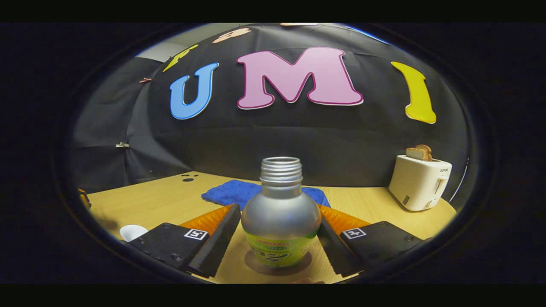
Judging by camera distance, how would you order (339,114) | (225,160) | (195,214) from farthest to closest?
(225,160), (339,114), (195,214)

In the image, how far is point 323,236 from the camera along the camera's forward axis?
0.10 metres

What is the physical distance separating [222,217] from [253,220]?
43mm

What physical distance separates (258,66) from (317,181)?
48.9 centimetres

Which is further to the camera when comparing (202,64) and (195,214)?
(202,64)

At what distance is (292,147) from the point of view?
42.3 cm

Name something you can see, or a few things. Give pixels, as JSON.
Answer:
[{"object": "round coaster", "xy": [280, 267]}]

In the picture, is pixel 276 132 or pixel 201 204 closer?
pixel 201 204

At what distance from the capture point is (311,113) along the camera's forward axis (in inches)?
14.36

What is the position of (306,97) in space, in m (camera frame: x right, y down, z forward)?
(0.094, -0.195, 0.349)

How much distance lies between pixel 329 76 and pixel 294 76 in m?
0.11

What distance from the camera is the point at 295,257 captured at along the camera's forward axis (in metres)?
0.10

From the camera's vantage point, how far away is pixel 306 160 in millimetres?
429

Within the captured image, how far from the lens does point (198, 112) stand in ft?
1.46

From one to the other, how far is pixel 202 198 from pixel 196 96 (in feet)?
1.43

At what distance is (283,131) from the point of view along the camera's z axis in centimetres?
40.8

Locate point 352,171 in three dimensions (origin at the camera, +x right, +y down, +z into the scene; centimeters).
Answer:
(26.5, 5.3, 39.9)

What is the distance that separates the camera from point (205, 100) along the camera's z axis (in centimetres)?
42.1
